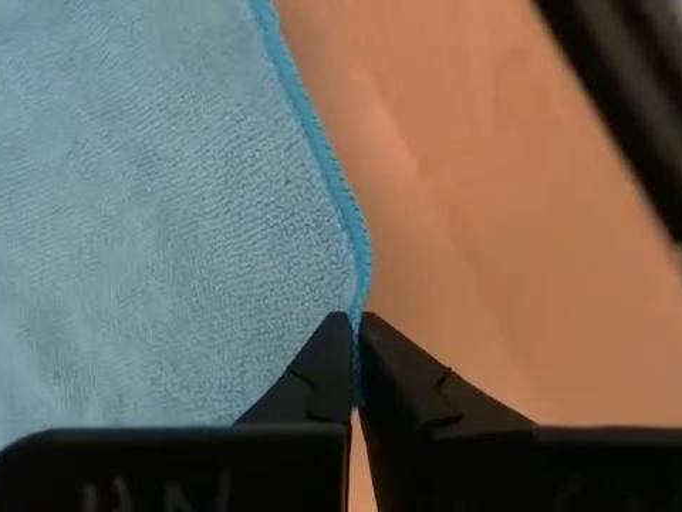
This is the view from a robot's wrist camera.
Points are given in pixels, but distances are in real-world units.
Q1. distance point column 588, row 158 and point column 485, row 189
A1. 2.8 centimetres

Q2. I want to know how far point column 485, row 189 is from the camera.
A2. 12.9 centimetres

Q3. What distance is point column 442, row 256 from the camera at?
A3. 13.0 centimetres

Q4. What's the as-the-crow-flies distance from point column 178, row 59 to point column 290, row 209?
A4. 5.9 centimetres

